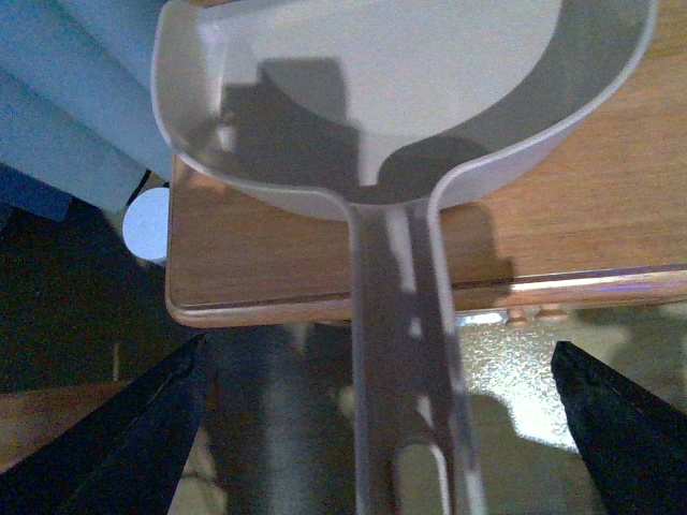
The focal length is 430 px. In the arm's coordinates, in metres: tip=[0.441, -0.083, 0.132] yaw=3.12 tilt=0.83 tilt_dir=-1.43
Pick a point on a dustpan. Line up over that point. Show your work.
Dustpan: at (376, 87)
Where the gripper would land: (386, 361)
Gap right in the picture: about -0.007 m
Gap up in the picture: about 0.150 m
Picture right, in the arm's axes = (cos(yaw), sin(yaw)) = (cos(3.12), sin(3.12)) = (-1.000, 0.022)
Picture up, in the arm's axes = (-sin(yaw), cos(yaw)) = (-0.022, -1.000)
Move = gap right * picture right + gap up * picture up = -0.007 * (-1.000, 0.022) + 0.150 * (-0.022, -1.000) = (0.004, -0.150) m
New position = tip + move = (0.441, -0.083) + (0.004, -0.150) = (0.445, -0.233) m
Length of the move = sqrt(0.004^2 + (-0.150)^2) = 0.150 m
Lined up before the move (within 0.02 m)? 0.150 >= 0.02, so no
